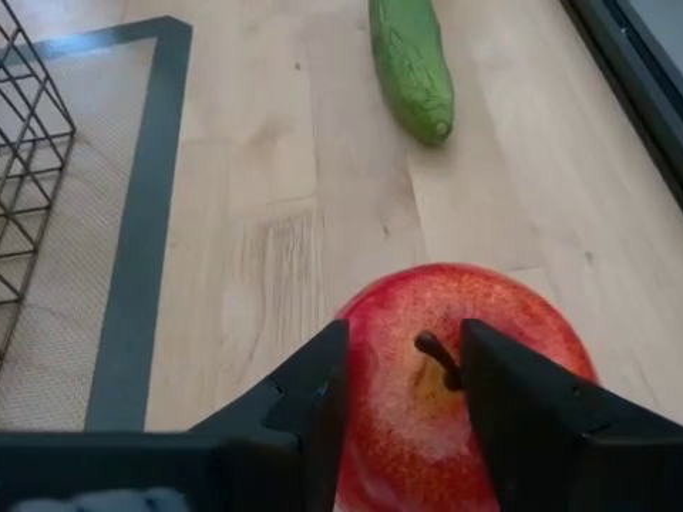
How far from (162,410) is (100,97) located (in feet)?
0.721

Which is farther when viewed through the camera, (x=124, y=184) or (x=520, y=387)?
(x=124, y=184)

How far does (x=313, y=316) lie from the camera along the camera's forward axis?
0.197 meters

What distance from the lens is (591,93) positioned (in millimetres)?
238

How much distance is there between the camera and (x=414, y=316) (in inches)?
4.31

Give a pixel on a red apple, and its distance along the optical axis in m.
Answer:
(456, 413), 0.098 m

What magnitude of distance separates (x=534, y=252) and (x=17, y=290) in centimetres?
24.6

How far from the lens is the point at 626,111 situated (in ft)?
0.741

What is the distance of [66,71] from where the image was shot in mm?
326

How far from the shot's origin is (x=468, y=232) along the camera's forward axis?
0.678 ft

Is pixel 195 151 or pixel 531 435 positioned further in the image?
pixel 195 151

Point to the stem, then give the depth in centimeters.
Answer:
[438,354], 10.3 centimeters

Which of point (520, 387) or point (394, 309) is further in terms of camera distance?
point (394, 309)

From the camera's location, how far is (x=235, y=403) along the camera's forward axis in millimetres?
66

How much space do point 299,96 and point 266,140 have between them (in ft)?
0.124

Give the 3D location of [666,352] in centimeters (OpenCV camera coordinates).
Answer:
(12.1, 3.6, 16.5)

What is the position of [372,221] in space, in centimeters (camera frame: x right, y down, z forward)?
(1.5, -1.6, 21.8)

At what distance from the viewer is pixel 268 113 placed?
0.271 metres

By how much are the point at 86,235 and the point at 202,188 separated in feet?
0.210
